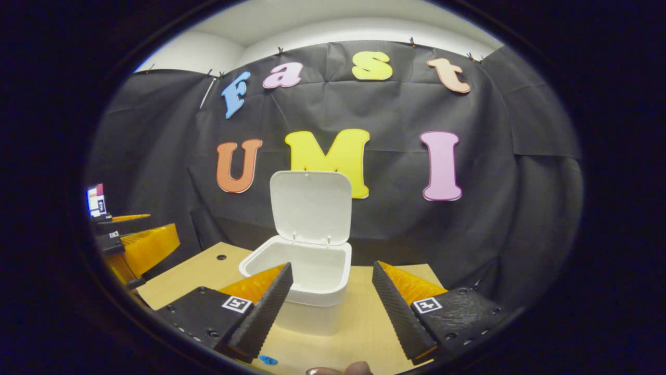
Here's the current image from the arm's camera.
**Question:** How far back from point (350, 316) is point (351, 139) along the optical axis in m? Roughly is fine.
**Answer:** 0.23m.

**Question:** how far away is point (351, 139) from point (252, 163)
Use m. Roughly is fine.
**Answer:** 0.45m.

**Question:** Tell me if point (395, 120) is farther away than point (253, 174). (Y/N)
**Answer:** N.

**Question:** How much distance separates the camera from point (252, 163) in m? Roughly is fine.
**Answer:** 0.68m.

**Question:** Calculate the distance from point (325, 80) to point (253, 174). Use m. Roughly is fine.
**Answer:** 0.59m.

**Question:** How far from the camera would you say point (308, 99) is in m? Roughly is fine.
**Answer:** 0.62m.

**Question:** Looking at this photo, what's the depth of point (325, 80) in m? Roughly is fine.
**Answer:** 0.60m.

**Question:** What's the straight distance from point (308, 99) over to point (395, 120) in m? Roughly is fine.
**Answer:** 0.39m.

